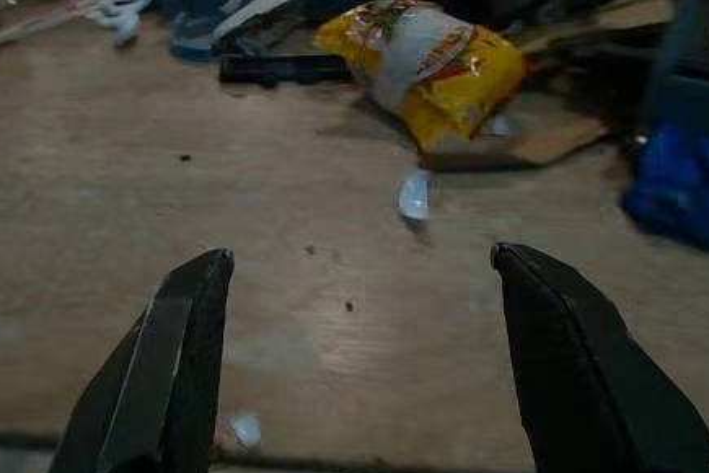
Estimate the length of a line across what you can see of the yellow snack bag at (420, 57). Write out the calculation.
Physical size: about 6.1 cm
Edges: (376, 101), (459, 20)
Apparent size = sqrt((459 - 376)^2 + (101 - 20)^2) = 116 px
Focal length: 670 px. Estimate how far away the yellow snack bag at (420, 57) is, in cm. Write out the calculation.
Distance from the camera = focal length * physical size / apparent size = 670 * 6.1 / 116 = 35.2 cm
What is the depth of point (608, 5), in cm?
39.3
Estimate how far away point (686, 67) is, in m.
0.33
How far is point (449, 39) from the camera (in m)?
0.35
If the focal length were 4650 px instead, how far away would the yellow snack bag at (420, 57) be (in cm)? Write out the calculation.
Distance from the camera = focal length * physical size / apparent size = 4650 * 6.1 / 116 = 244.5 cm
